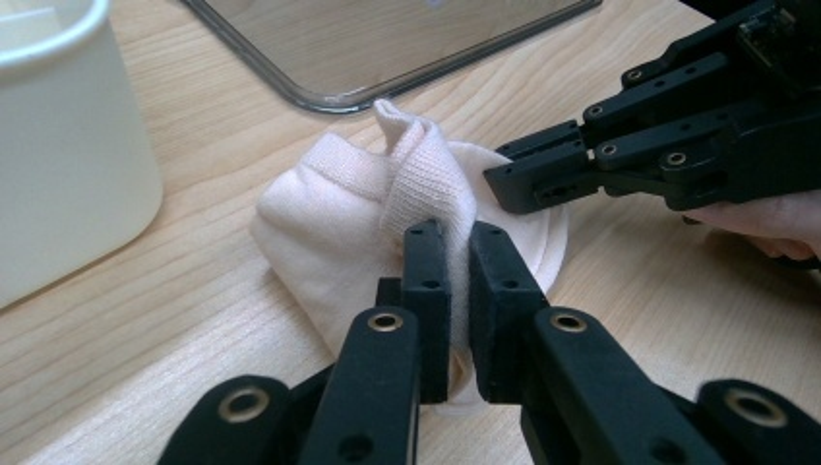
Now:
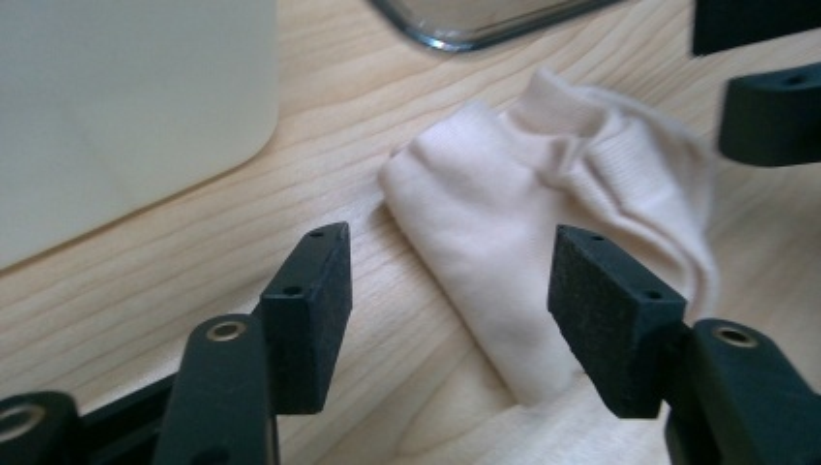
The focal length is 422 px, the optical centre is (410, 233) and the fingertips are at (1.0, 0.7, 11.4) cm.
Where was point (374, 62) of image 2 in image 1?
[263, 131]
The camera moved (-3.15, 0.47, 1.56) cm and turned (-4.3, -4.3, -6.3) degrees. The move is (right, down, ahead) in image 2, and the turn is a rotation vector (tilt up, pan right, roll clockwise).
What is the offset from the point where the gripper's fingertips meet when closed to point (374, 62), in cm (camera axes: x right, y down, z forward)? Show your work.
Match in image 1: (263, 131)
Lens distortion: small
Corrected for the turn = (263, 131) rotated by (4.3, 4.3, 6.3) degrees = (308, 86)
Shift in x = 308 - 374 = -66 px
Pixels from centre = 308 - 410 = -102 px
Depth = (focal length * move right - pixels from centre * move ahead) / shift = (422 * (-3.15) - (-102) * 1.56) / (-66) = (-1329.3 - (-159.12)) / (-66) = -1170.18 / (-66) = 17.7 cm
Right of the camera = (x - centre x) * depth / focal length = (374 - 410) * 17.7 / 422 = -1.5 cm
Down from the camera = (y - centre y) * depth / focal length = (62 - 233) * 17.7 / 422 = -7.2 cm
Offset = (right, down, depth) - fingertips = (-1.5, -7.2, 17.7) - (1.0, 0.7, 11.4) = (-2.5, -7.9, 6.3) cm
Between the fingers? no
